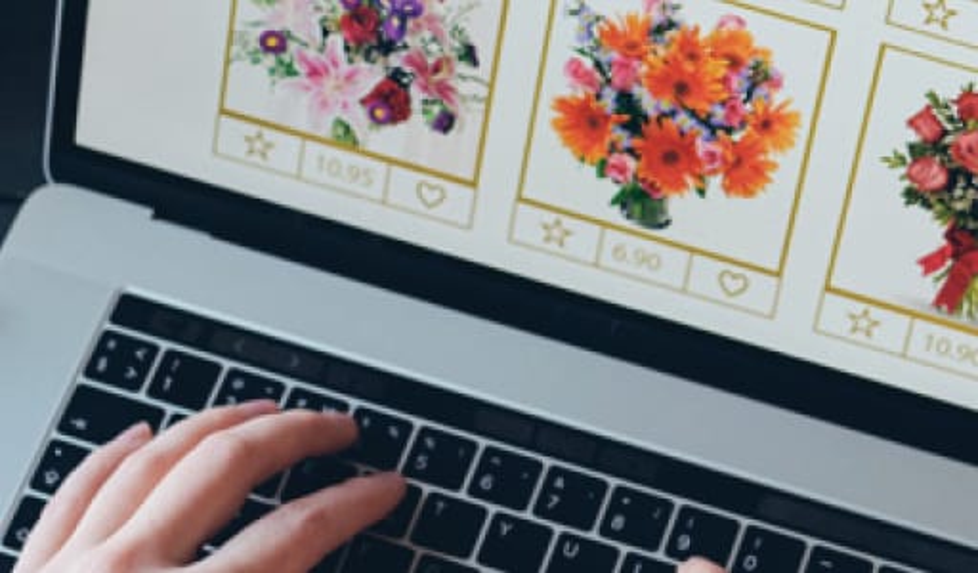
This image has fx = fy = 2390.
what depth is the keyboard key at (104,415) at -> The keyboard key at (104,415) has a depth from the camera of 0.648 meters.
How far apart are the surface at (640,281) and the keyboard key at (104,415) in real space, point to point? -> Going straight from the surface at (640,281) to the keyboard key at (104,415) covers 0.151 meters.
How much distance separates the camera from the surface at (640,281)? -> The z-distance from the camera to the surface at (640,281) is 0.660 meters.
